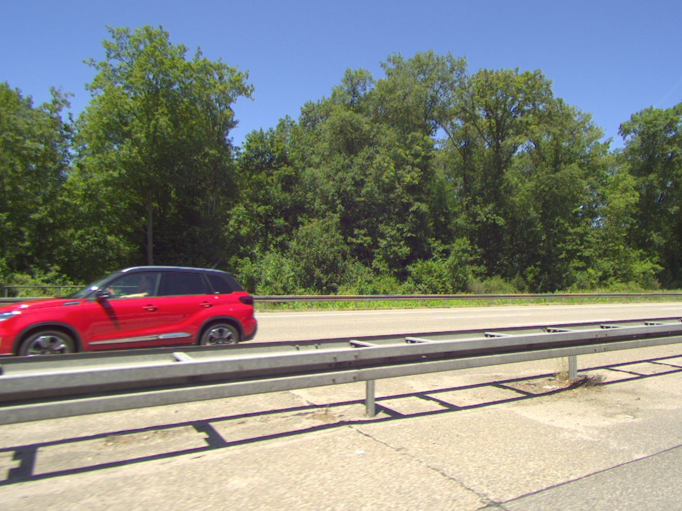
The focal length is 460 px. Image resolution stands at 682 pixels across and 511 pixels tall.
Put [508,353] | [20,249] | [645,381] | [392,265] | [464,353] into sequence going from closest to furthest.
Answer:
[464,353] → [508,353] → [645,381] → [20,249] → [392,265]

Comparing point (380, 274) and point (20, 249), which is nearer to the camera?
point (20, 249)

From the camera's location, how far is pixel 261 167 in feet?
182

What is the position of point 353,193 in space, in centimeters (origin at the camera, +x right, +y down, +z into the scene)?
(131, -622, 4883)

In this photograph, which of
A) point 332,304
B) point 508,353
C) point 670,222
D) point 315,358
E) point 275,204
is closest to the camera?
point 315,358

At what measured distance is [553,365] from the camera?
661cm

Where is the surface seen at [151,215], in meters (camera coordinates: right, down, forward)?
(-18.21, -3.65, 44.91)

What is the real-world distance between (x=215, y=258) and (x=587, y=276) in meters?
47.5

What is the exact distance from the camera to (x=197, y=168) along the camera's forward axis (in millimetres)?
48914

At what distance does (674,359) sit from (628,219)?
240 feet

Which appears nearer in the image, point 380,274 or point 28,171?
point 28,171

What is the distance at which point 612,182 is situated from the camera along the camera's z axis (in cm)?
6483

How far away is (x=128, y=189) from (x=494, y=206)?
40.2m

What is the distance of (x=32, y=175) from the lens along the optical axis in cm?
3685

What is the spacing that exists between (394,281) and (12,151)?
37422 millimetres

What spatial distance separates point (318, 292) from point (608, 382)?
16.5ft

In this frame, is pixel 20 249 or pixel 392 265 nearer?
pixel 20 249

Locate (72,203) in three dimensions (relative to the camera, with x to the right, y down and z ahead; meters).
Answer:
(-21.71, -4.05, 37.83)

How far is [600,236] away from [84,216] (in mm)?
63212

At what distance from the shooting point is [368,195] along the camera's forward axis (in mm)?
48814

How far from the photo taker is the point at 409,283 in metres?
46.3

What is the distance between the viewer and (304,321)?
873 cm

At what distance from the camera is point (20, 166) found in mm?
36495
